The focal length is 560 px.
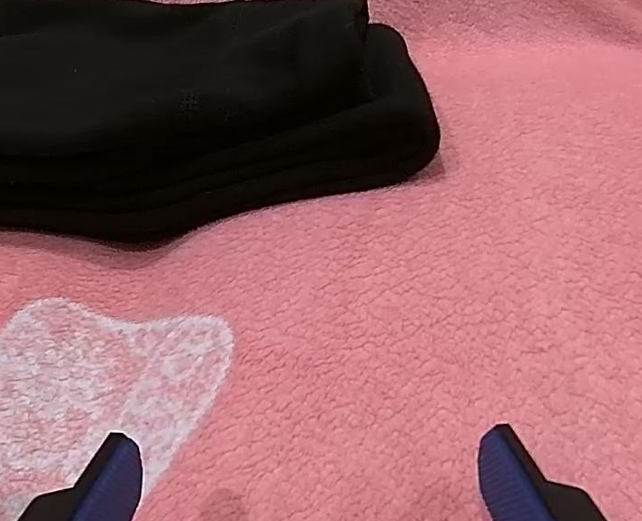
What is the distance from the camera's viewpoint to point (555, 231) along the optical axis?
183 mm

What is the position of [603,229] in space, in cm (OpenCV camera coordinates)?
(10.0, -1.2, 18.1)

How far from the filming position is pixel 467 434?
5.27 inches

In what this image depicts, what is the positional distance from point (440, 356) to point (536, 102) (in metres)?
0.176

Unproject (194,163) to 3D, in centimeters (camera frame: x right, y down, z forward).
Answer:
(-5.3, -4.1, 22.9)

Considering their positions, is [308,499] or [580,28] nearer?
[308,499]

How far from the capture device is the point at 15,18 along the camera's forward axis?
0.315m

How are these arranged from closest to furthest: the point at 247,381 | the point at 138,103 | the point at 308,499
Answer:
the point at 308,499 < the point at 247,381 < the point at 138,103

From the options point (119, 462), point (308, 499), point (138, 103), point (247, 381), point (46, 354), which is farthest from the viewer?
point (138, 103)

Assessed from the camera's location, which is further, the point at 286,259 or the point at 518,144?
the point at 518,144

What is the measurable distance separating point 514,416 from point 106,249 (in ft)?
0.627

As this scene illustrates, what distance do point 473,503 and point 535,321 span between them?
5.9 cm

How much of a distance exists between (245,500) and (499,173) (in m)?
0.158

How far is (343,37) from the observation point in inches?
8.50

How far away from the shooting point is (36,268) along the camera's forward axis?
226 millimetres

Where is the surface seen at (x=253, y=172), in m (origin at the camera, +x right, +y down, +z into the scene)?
(-0.028, -0.036, 0.228)

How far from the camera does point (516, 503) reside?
91 mm

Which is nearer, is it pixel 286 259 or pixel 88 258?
pixel 286 259

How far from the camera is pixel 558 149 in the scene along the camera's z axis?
22.7 centimetres

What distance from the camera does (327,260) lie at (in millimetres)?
197

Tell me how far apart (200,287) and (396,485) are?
0.364 feet

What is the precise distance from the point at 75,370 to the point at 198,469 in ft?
0.256

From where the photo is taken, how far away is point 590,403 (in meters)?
0.131
